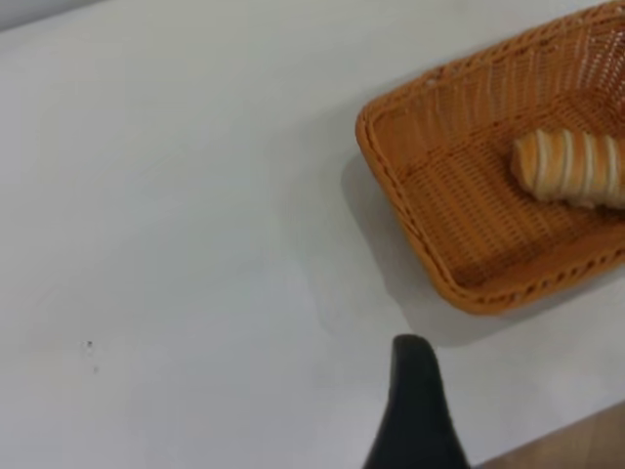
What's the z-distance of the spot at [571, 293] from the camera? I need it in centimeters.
51.5 cm
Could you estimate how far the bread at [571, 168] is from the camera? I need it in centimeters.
50.1 cm
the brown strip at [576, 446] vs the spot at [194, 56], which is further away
the spot at [194, 56]
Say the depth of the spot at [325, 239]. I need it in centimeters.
53.7 cm
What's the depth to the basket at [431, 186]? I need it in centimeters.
54.4 cm
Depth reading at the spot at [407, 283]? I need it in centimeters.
51.9 cm
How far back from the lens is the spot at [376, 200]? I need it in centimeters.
55.3 cm
